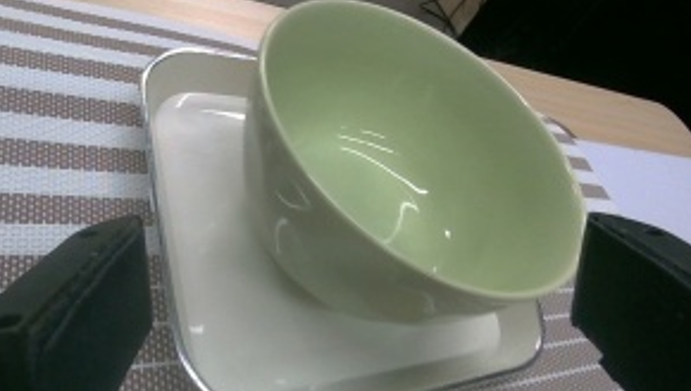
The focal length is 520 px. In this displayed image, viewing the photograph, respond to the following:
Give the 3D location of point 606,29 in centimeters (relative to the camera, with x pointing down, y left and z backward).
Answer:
(-41.5, -65.1, -134.3)

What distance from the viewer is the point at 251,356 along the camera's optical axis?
0.538 ft

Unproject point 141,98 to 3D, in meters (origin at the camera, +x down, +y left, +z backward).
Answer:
(-0.036, 0.075, -0.186)

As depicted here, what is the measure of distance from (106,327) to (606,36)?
1501 millimetres

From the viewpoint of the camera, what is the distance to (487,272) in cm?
19.1

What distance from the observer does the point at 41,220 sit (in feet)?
0.515

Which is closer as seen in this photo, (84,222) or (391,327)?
(84,222)

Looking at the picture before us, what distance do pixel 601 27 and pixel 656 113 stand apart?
90.7cm

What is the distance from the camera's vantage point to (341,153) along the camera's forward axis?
0.222 metres

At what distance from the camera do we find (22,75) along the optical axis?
0.602ft

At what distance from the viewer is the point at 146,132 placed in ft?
0.585

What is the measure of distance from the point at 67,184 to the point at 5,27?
0.265 feet

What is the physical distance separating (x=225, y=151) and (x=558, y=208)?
0.129 metres

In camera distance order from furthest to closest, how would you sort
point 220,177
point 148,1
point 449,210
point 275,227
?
point 148,1, point 449,210, point 220,177, point 275,227

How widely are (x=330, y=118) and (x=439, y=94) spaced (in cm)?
4.6

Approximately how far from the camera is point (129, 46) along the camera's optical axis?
0.226m

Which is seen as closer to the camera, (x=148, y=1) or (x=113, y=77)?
(x=113, y=77)

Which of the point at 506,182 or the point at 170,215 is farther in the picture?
the point at 506,182

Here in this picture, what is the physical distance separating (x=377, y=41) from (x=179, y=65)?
3.16 inches

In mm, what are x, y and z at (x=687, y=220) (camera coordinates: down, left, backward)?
(18, -243, -382)

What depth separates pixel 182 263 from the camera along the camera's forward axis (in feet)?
0.564

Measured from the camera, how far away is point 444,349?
0.203 metres

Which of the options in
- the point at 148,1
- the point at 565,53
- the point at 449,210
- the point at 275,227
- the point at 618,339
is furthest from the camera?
the point at 565,53
